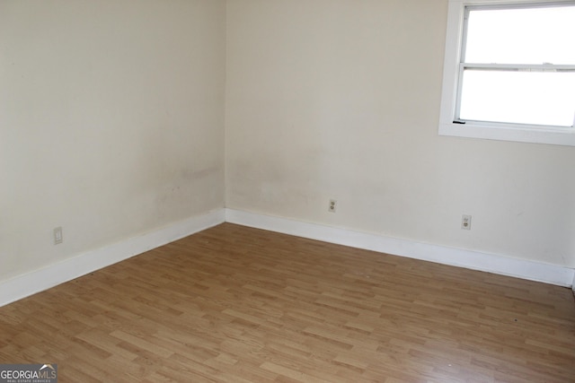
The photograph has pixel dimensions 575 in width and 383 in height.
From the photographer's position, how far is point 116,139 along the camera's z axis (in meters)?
3.76

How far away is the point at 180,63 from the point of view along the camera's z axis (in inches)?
168

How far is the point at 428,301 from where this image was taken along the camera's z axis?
3.37 metres

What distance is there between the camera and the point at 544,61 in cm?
365

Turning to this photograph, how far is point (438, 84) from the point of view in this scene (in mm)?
3904

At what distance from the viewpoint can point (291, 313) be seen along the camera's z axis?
313 cm

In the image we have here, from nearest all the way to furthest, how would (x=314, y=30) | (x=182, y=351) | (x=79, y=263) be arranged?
1. (x=182, y=351)
2. (x=79, y=263)
3. (x=314, y=30)

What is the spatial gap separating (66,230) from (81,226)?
0.13 m

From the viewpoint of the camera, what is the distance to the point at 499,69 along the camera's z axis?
149 inches

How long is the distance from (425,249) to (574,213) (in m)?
1.16

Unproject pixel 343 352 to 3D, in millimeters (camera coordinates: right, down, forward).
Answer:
(312, 899, 2680)

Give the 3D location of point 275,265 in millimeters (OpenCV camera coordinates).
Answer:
(-99, 608, 3934)

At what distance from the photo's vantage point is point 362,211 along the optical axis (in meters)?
4.39

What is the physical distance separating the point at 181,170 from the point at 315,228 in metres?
1.38

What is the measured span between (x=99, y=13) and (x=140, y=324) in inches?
87.2

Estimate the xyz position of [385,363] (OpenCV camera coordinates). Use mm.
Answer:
(528, 927, 2590)

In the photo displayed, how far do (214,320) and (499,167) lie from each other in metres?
2.48

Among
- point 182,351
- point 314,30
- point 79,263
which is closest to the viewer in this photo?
point 182,351

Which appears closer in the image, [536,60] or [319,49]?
[536,60]

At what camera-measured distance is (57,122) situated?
329 cm

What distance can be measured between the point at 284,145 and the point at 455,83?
1.65 meters

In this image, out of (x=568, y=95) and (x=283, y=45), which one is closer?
(x=568, y=95)

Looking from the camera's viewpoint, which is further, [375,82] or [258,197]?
[258,197]
